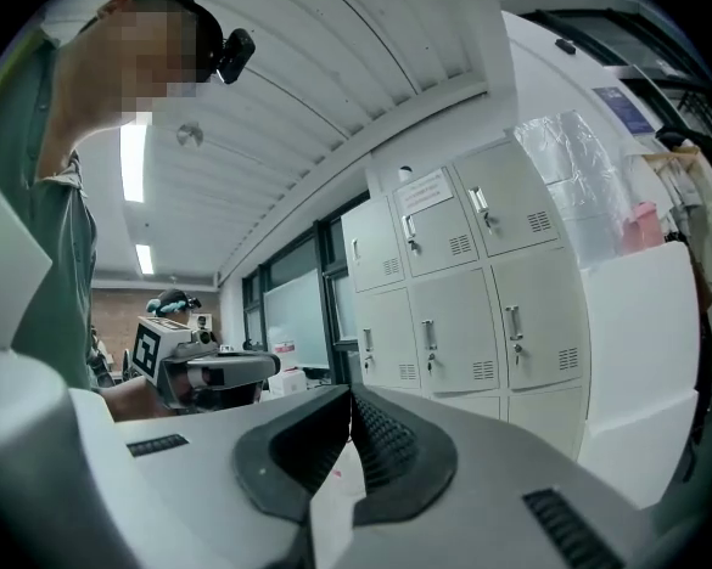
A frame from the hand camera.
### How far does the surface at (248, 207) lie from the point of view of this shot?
Around 204.2 centimeters.

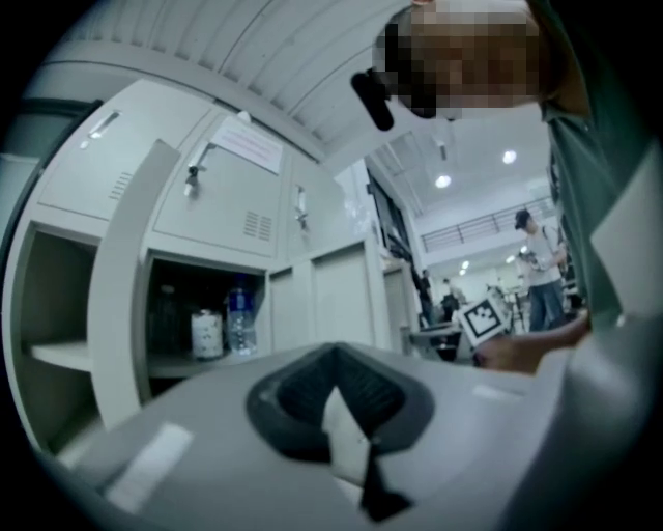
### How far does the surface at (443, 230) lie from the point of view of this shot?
Around 488.8 centimeters.

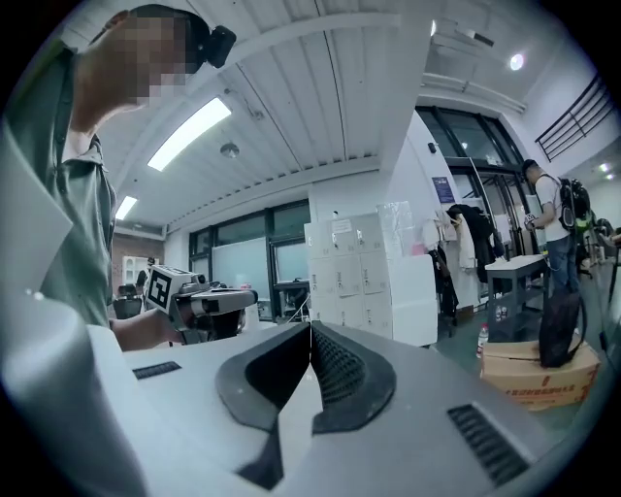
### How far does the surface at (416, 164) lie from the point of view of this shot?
Around 181.8 centimeters.

